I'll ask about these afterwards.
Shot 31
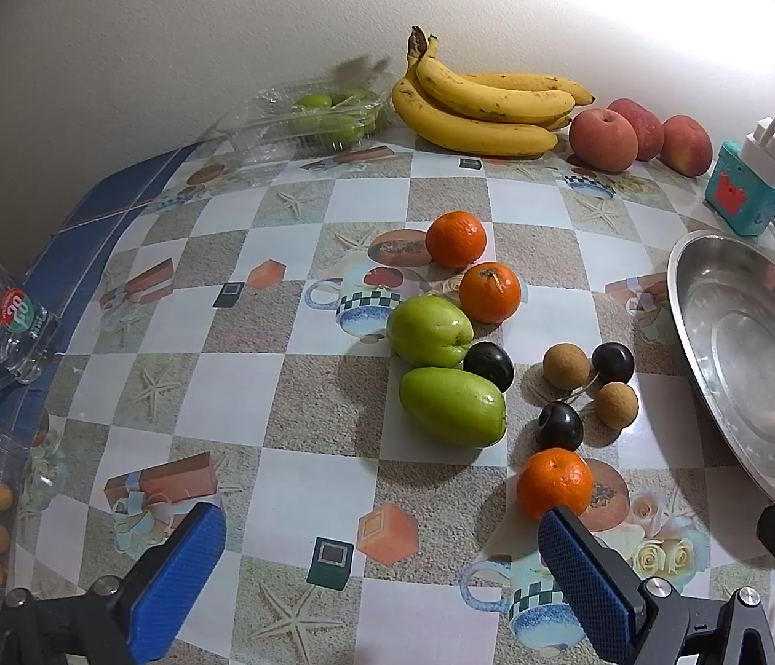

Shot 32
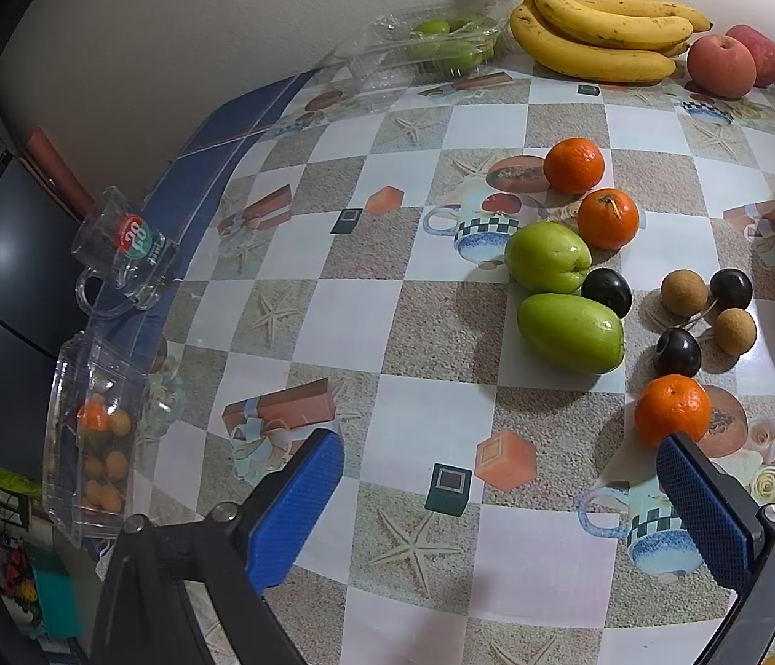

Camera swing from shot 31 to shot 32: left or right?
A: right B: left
B
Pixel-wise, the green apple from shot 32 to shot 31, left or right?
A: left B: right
A
